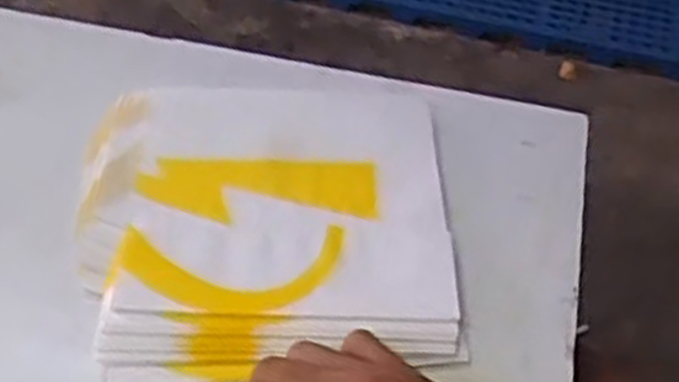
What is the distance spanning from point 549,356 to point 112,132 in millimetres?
283

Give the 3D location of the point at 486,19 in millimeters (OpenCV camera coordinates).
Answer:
(323, -377, 2092)

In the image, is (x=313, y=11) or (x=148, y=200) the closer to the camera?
(x=148, y=200)

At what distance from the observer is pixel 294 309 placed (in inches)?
18.87

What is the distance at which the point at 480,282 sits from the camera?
0.512 metres

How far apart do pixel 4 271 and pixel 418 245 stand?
0.222 metres

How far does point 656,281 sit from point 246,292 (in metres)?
1.088

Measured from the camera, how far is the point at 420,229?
0.534 m

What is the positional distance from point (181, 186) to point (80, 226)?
0.195 feet

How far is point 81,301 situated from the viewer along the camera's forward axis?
498mm

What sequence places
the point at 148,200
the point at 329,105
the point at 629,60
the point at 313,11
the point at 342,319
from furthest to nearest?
1. the point at 313,11
2. the point at 629,60
3. the point at 329,105
4. the point at 148,200
5. the point at 342,319

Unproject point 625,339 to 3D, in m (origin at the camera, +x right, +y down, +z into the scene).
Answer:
(0.400, 0.207, 1.362)

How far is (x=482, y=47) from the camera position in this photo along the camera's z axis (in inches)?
80.47

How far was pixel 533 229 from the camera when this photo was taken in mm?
554

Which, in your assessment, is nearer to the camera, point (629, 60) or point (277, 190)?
point (277, 190)

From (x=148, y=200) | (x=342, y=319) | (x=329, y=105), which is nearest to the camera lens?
(x=342, y=319)

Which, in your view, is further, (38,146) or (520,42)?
(520,42)

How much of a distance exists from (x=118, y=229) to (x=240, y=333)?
10.0cm

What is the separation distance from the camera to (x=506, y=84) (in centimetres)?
198.4

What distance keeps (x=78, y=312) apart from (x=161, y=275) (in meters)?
0.046

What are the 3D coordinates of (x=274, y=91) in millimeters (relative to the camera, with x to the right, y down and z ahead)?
(-41, -63, 613)

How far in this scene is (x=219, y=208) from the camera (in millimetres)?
541

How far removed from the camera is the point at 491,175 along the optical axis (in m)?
0.581
